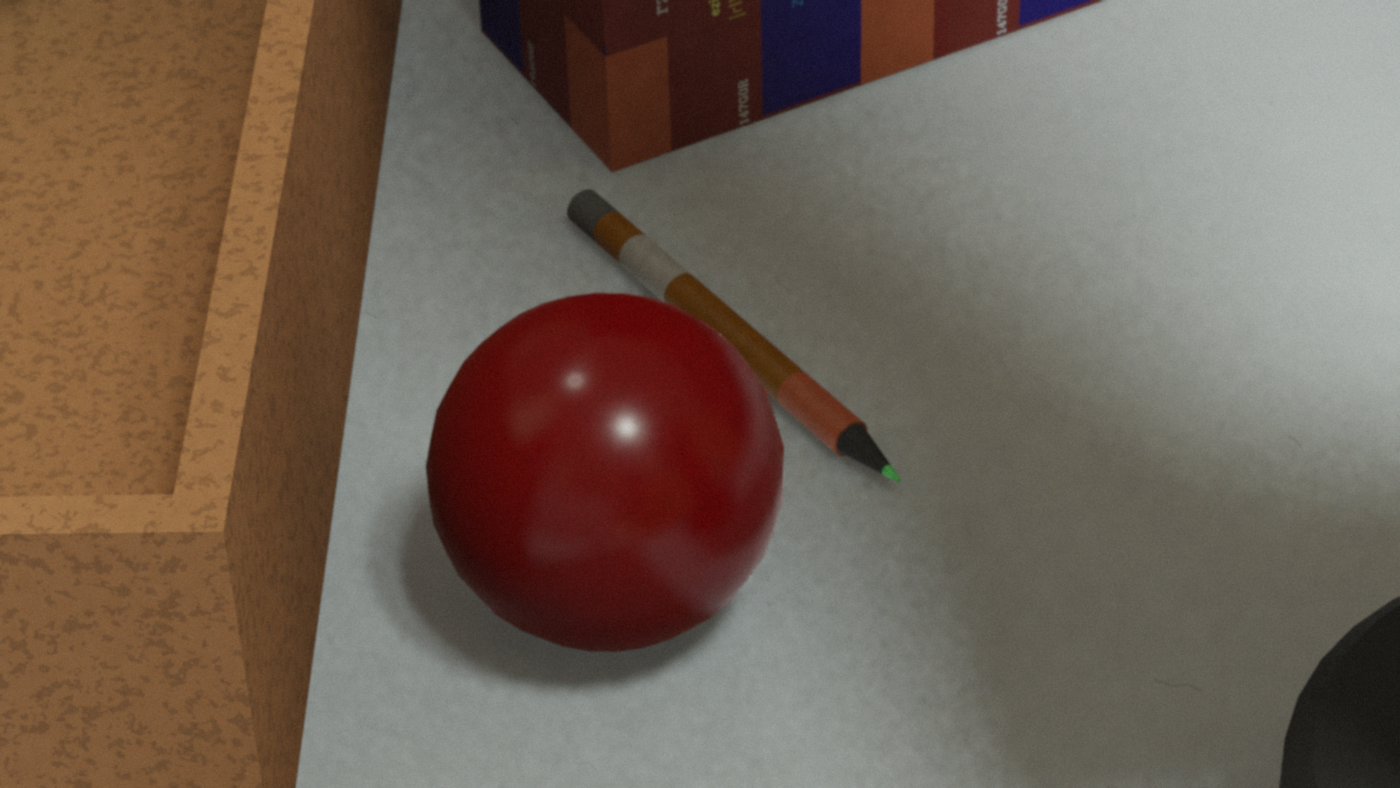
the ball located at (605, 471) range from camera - 52 cm
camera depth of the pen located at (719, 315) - 62 cm
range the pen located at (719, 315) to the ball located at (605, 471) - 10 cm
